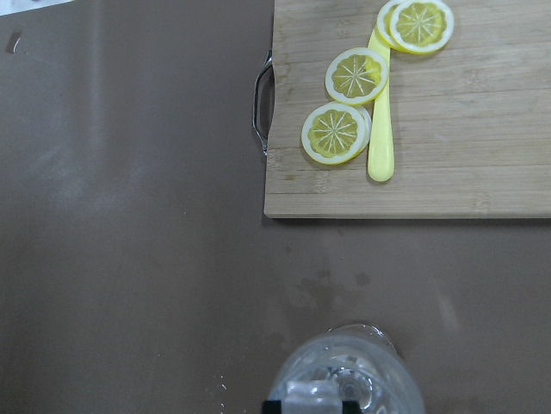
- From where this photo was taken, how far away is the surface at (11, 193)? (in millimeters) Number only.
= 466
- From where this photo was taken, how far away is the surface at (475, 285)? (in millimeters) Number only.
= 329
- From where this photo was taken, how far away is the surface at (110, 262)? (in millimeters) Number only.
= 416
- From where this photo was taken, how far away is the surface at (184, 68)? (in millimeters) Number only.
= 448
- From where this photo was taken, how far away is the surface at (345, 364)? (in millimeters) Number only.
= 191
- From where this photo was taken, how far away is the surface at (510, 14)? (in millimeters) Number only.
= 361
